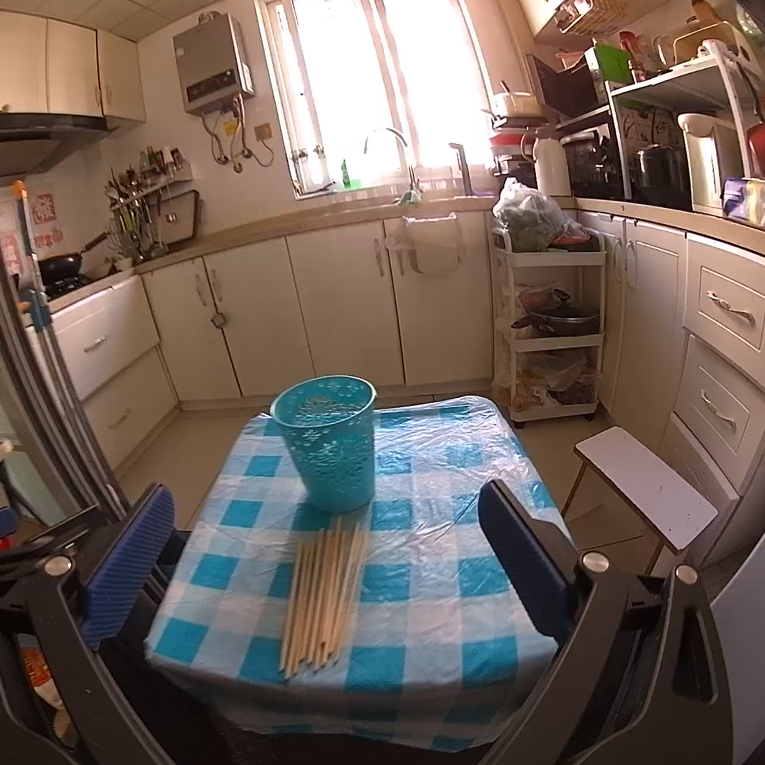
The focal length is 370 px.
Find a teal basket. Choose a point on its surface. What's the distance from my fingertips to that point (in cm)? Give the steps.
Where the fingertips would meet: at (330, 485), depth ~ 12.9 cm
Teal basket: at (342, 445), depth ~ 44.3 cm
Forward = object depth - fingertip depth = 44.3 - 12.9 = 31.4 cm
Right of the fingertips ~ 1.7 cm
Down from the fingertips ~ 4.0 cm
Straight-line distance = sqrt(forward**2 + right**2 + down**2) = sqrt(31.4**2 + 1.7**2 + 4.0**2) = 31.7 cm
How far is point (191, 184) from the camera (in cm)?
176.3
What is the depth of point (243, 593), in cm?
39.7
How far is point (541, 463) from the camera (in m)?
1.023
